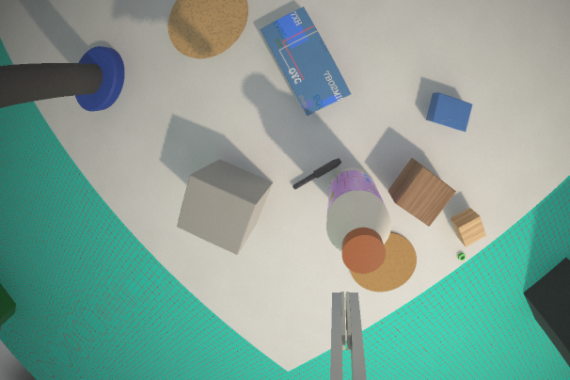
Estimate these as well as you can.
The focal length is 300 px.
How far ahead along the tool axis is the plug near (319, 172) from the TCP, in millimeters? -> About 205mm
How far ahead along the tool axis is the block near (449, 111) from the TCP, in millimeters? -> About 191mm
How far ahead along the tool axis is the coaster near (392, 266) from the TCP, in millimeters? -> About 208mm
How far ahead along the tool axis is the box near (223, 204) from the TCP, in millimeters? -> About 132mm
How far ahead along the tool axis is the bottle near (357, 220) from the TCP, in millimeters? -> About 78mm
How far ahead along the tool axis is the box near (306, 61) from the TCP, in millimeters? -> About 196mm
